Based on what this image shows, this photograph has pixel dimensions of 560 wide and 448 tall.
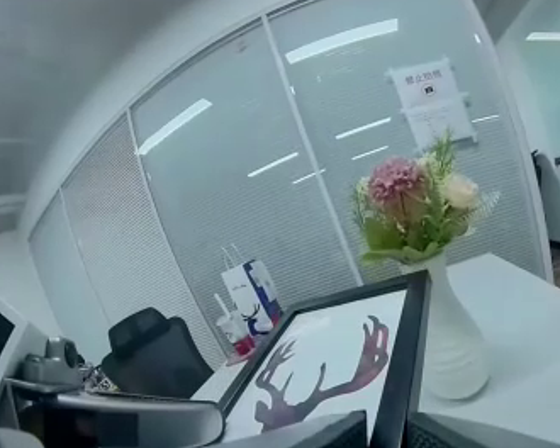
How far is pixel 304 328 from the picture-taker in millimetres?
193

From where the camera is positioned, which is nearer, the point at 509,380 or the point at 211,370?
the point at 509,380

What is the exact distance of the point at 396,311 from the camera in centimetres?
14.5

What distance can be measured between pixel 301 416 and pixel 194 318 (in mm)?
1931

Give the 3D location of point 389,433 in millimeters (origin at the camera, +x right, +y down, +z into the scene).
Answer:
(41, 91, 80)

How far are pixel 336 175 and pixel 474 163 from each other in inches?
29.63

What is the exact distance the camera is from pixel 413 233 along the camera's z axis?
0.24 m

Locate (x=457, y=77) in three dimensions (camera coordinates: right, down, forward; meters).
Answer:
(0.850, -0.866, 1.135)

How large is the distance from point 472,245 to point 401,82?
0.98 metres

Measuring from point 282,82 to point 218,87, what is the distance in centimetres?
42.2

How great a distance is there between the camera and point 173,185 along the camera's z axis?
1.83 meters

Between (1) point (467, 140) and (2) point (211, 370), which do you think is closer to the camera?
(1) point (467, 140)

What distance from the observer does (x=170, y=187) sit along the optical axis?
184.2 cm

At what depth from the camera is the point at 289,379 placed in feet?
0.49

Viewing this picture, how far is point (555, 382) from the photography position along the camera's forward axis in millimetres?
142

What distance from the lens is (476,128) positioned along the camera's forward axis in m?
1.11

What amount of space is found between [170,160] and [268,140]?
71.5 cm

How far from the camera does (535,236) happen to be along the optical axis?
97.3 cm

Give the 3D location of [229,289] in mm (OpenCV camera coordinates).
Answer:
(-195, 236, 994)

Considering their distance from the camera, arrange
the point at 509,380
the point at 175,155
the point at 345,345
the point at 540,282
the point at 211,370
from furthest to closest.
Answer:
1. the point at 175,155
2. the point at 211,370
3. the point at 540,282
4. the point at 509,380
5. the point at 345,345

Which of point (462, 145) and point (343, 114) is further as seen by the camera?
point (343, 114)

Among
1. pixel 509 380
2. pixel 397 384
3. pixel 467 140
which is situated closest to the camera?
pixel 397 384

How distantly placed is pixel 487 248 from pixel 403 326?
142.9 cm
